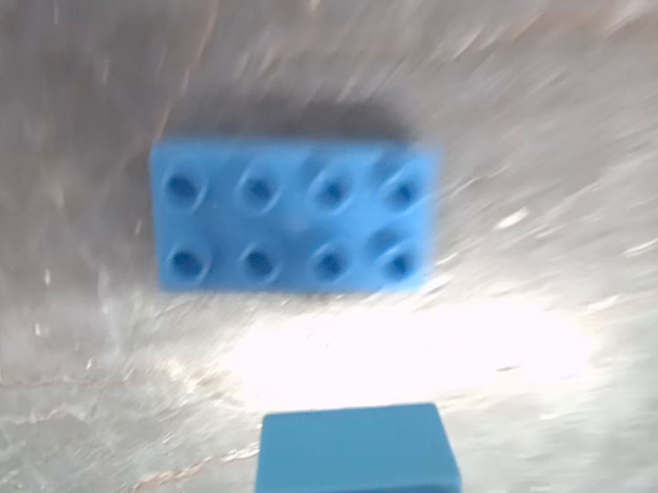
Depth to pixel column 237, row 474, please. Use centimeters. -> Roughly 16.3 cm
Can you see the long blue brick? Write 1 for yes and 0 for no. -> 1
